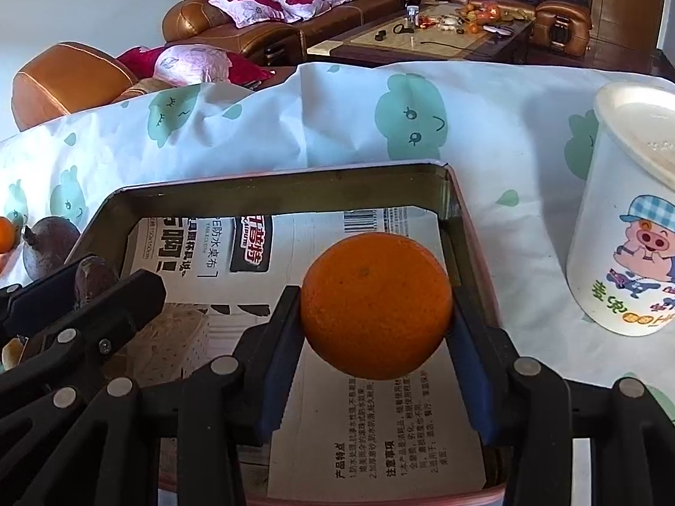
Looking at the picture, what's the actual width of the orange located at (x=375, y=297)? A rough figure will do. Tell me briefly. About 4 centimetres, judging by the image.
Would you say the orange located at (x=375, y=297) or the dark fruit located at (x=94, y=265) is farther from the camera? Tell me briefly. The more distant is the dark fruit.
What depth does the camera see the tray located at (x=425, y=184) at? A rough figure will do. Tell me briefly. 19 centimetres or so.
